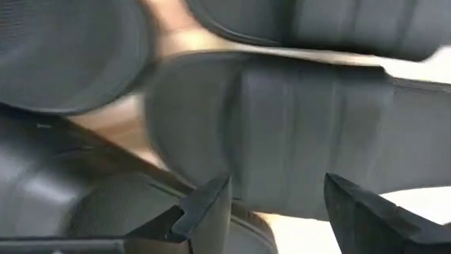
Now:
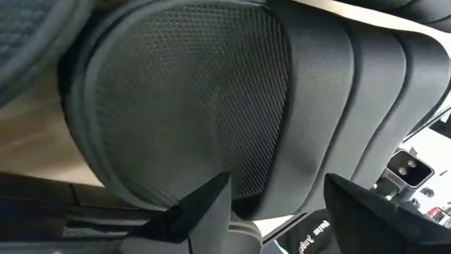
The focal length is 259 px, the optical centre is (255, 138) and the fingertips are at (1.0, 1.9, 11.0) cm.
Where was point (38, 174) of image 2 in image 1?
[129, 151]
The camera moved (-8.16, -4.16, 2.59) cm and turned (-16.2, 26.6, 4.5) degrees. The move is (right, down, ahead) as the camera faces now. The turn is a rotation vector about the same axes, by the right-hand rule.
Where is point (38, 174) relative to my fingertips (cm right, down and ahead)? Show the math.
Match in image 1: (129, 151)
Lens distortion: small
Without the rotation = (129, 151) rotated by (16.2, -26.6, -4.5) degrees = (-92, 85)
Shift in x = -92 - 38 = -130 px
Pixels from centre = -92 - 255 = -347 px
Depth = (focal length * move right - pixels from centre * move ahead) / shift = (259 * (-8.16) - (-347) * 2.59) / (-130) = (-2113.44 - (-898.73)) / (-130) = -1214.71 / (-130) = 9.3 cm
Right of the camera = (x - centre x) * depth / focal length = (38 - 255) * 9.3 / 259 = -7.8 cm
Down from the camera = (y - centre y) * depth / focal length = (174 - 138) * 9.3 / 259 = 1.3 cm
Offset = (right, down, depth) - fingertips = (-7.8, 1.3, 9.3) - (1.0, 1.9, 11.0) = (-8.8, -0.6, -1.7) cm
Between the fingers? no
